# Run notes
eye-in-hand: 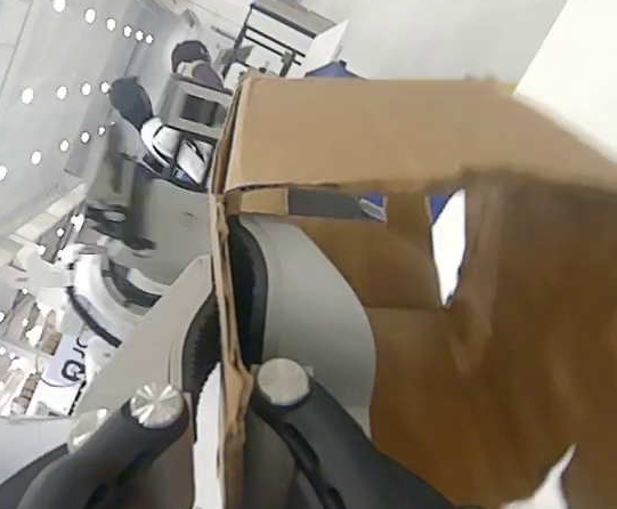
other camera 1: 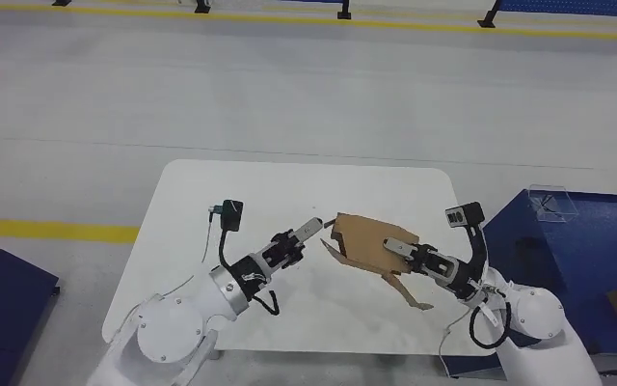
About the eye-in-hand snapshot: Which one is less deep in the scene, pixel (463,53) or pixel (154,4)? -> pixel (463,53)
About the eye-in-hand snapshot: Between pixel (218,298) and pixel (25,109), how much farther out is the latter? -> 20.1 feet
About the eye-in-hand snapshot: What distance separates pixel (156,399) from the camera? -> 0.3 feet
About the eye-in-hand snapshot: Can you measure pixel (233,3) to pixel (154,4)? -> 3.9 feet
